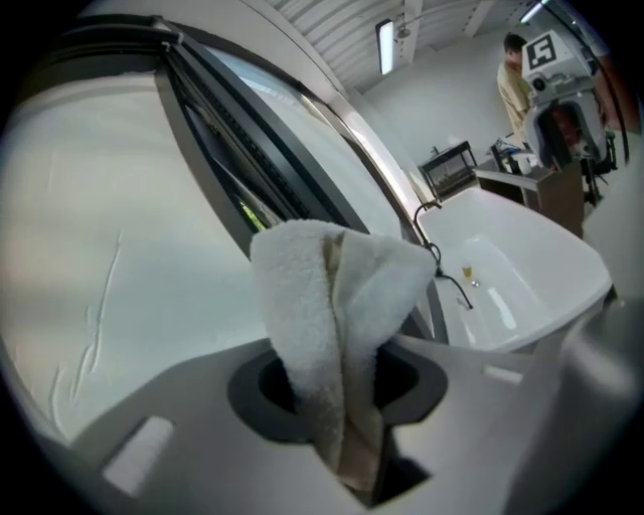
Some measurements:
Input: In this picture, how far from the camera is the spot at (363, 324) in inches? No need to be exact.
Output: approximately 3 in
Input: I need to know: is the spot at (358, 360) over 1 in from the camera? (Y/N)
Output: Y
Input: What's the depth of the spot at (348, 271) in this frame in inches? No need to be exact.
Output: approximately 3 in
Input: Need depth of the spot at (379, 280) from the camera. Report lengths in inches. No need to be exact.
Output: approximately 3 in
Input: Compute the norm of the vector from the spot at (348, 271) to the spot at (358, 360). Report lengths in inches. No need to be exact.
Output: approximately 2 in
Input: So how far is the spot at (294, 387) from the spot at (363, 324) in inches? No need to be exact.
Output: approximately 2 in
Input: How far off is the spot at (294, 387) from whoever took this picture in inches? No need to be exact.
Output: approximately 3 in
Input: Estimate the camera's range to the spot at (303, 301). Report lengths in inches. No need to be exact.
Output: approximately 3 in
